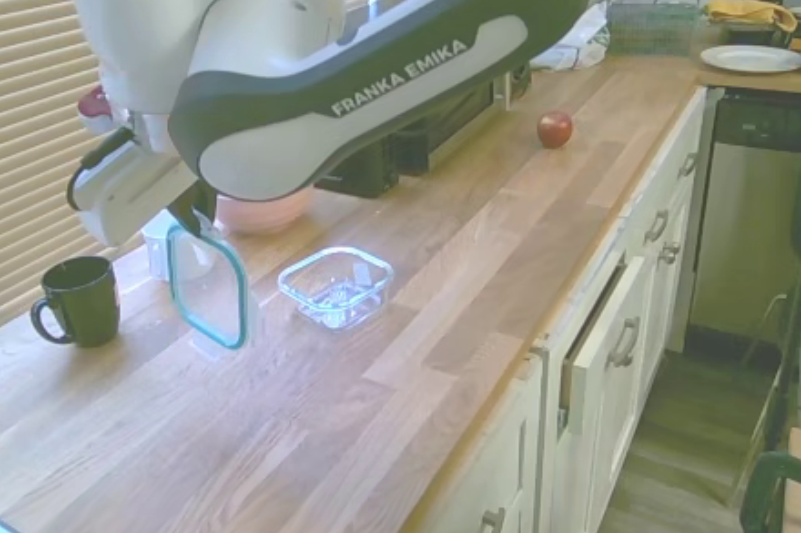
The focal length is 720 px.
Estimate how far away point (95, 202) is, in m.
0.550
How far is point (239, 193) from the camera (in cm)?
45.1
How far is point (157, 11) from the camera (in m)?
0.450
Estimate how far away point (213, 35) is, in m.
0.450
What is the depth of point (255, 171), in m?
0.429
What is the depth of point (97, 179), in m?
0.543
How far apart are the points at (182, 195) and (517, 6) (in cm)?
38.9
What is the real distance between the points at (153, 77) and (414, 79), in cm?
20.5
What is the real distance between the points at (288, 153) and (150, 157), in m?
0.189
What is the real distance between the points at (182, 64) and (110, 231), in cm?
16.5
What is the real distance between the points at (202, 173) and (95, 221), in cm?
17.7
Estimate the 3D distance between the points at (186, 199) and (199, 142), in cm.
24.7
